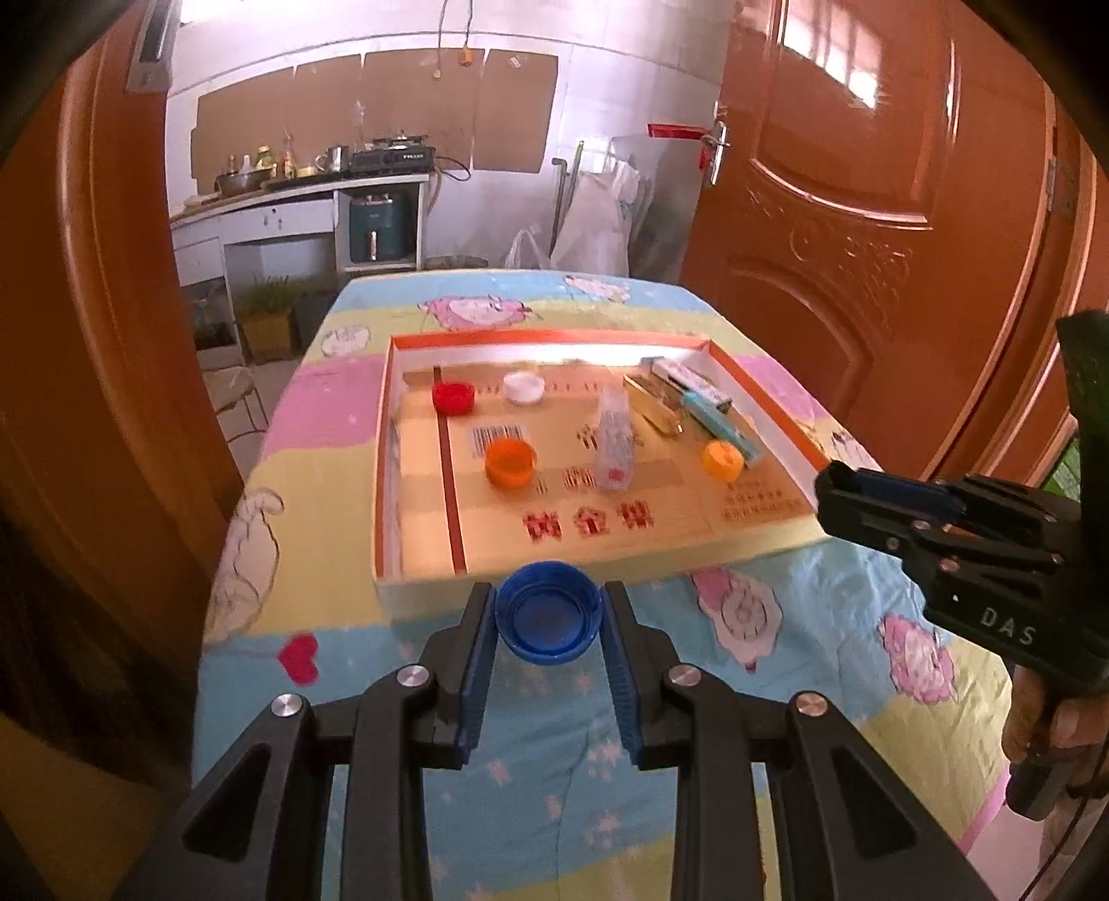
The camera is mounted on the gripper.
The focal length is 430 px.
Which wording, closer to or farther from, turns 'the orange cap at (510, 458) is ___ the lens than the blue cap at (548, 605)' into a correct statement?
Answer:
farther from
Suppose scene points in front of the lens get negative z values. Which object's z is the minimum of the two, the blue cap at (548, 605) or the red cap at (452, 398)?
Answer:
the red cap
